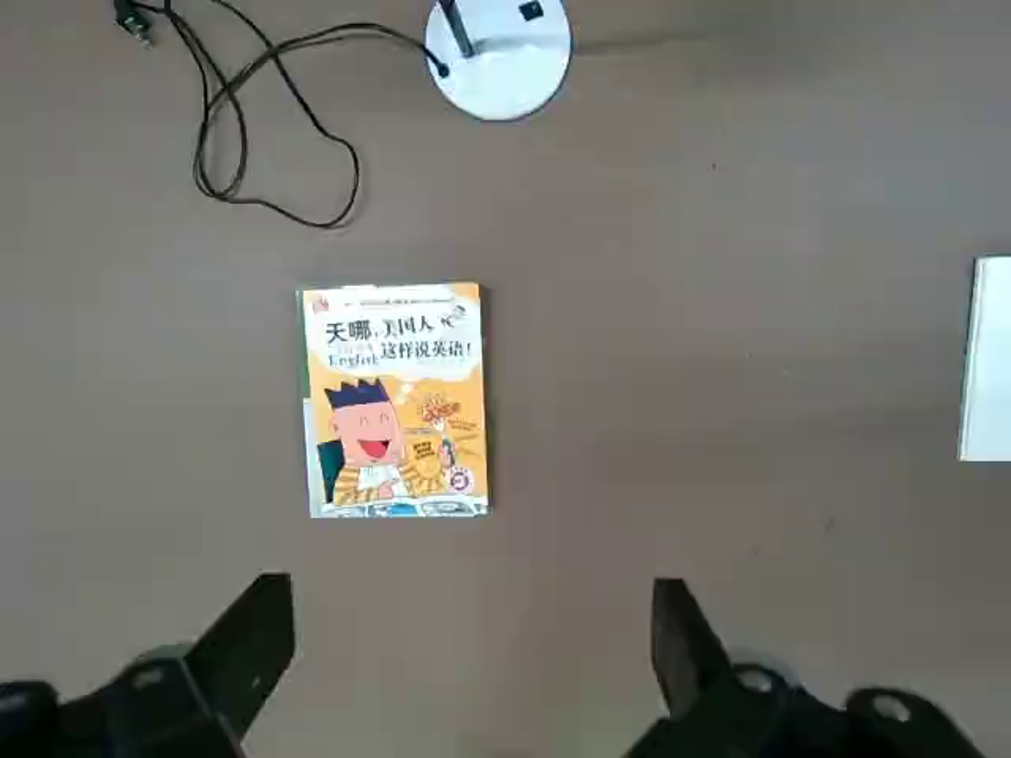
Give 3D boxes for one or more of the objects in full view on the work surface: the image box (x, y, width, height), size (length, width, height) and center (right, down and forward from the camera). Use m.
yellow book: [297, 283, 193, 235]; [0.236, 0.187, 0.030]; [-0.113, 0.024, 0.631] m

